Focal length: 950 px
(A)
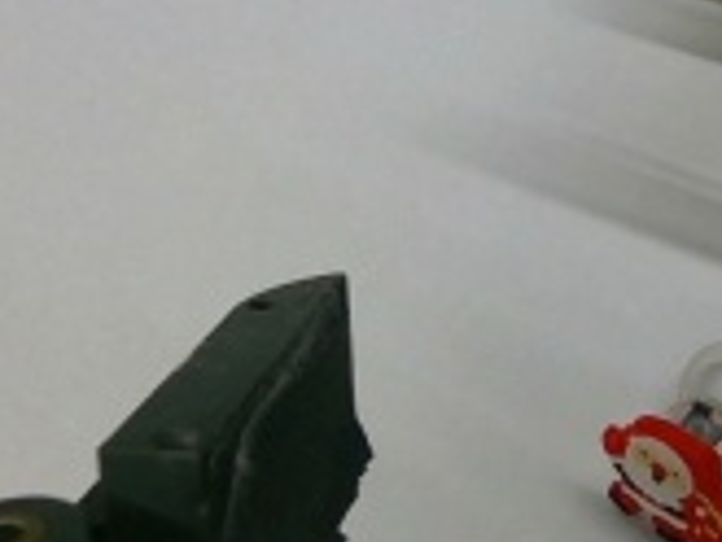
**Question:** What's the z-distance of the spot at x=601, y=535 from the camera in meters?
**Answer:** The spot at x=601, y=535 sits about 0.142 m away.

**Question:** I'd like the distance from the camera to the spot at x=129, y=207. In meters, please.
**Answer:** Estimated at 0.207 m.

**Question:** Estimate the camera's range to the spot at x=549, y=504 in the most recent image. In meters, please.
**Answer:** Approximately 0.148 m.

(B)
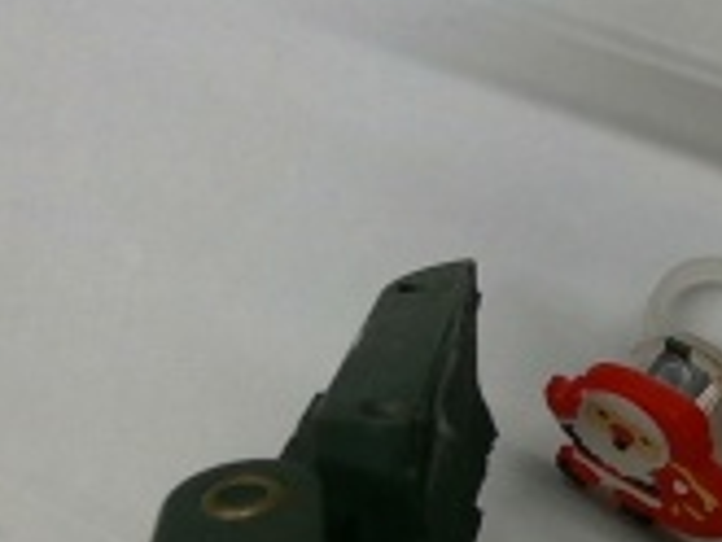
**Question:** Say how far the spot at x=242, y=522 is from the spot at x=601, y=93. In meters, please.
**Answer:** 0.088 m or so.

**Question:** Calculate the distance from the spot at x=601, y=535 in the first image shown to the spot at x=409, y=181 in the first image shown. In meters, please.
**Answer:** Looks like 0.078 m.

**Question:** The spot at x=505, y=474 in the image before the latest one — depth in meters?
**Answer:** Looks like 0.153 m.

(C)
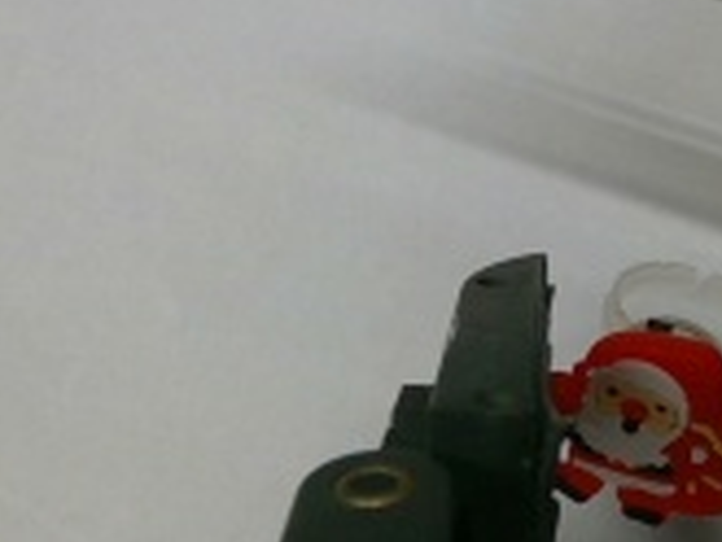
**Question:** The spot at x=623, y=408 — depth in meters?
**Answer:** That's 0.087 m.

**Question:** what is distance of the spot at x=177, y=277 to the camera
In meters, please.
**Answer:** 0.157 m from the camera.

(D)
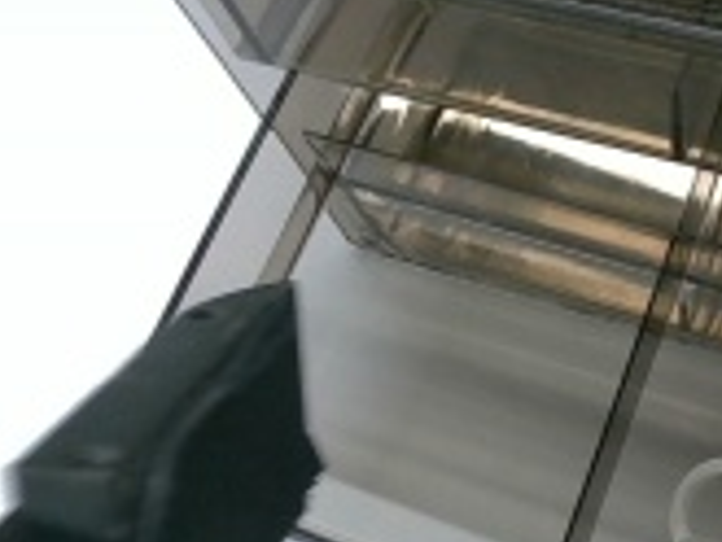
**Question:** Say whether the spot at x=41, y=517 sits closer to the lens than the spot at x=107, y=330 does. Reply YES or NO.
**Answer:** YES

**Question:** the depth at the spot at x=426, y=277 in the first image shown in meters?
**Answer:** Close to 0.175 m.

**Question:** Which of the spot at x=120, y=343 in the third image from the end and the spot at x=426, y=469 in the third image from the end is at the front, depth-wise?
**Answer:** The spot at x=426, y=469 in the third image from the end sits closer.

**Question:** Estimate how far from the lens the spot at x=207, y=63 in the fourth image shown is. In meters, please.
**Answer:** 0.272 m, roughly.

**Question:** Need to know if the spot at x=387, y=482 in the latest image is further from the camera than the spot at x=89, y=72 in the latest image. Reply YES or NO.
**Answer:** NO

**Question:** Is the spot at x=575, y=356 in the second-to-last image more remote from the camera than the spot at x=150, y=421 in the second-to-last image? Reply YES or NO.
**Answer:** NO

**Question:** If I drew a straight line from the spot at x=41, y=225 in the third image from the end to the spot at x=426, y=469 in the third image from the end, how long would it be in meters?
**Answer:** approx 0.098 m

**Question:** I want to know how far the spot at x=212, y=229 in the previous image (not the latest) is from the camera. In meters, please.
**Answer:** 0.159 m, roughly.

